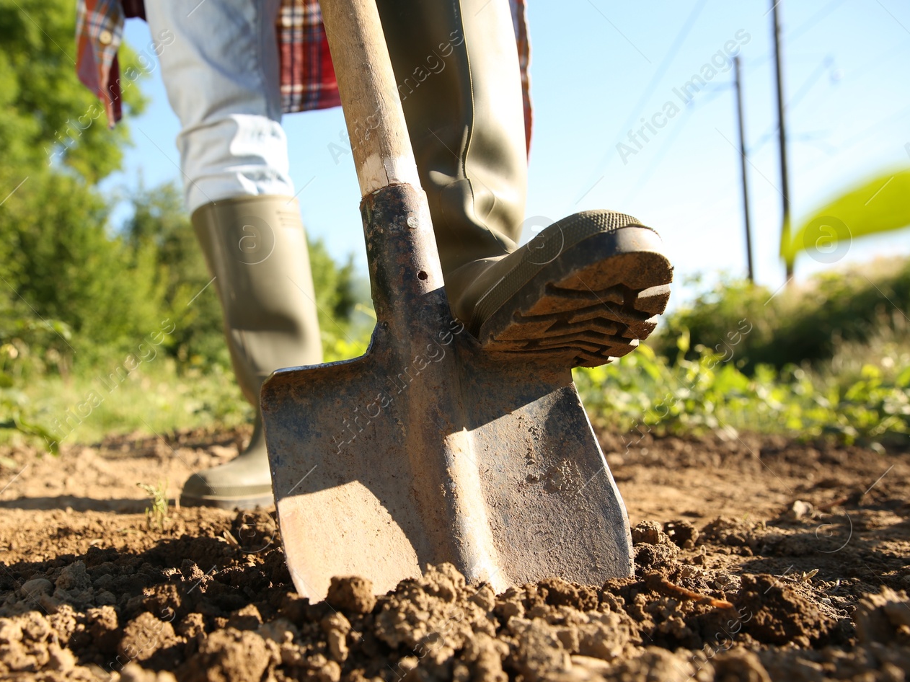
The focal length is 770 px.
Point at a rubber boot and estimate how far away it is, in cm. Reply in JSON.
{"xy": [256, 322], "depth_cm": 77.7}
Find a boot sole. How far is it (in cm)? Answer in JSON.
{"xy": [579, 292], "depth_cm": 48.1}
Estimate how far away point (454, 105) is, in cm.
60.7
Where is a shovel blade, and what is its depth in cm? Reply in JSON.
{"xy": [433, 444], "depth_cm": 51.5}
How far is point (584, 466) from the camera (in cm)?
53.3
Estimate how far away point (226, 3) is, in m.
0.757
